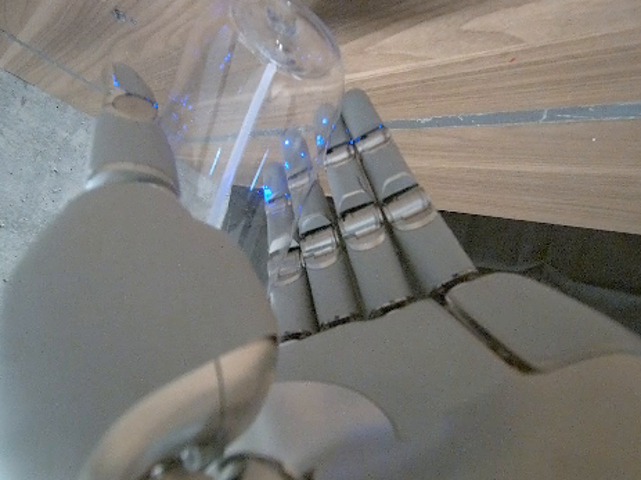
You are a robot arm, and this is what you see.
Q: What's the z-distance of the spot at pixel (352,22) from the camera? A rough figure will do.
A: Approx. 23 centimeters.
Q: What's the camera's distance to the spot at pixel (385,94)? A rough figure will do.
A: Approx. 30 centimeters.
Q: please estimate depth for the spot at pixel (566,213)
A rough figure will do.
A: Approx. 43 centimeters.
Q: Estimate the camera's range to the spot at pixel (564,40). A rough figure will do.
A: Approx. 20 centimeters.
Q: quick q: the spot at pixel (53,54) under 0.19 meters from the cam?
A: Nope.
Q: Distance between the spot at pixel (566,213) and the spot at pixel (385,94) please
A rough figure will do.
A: Approx. 30 centimeters.
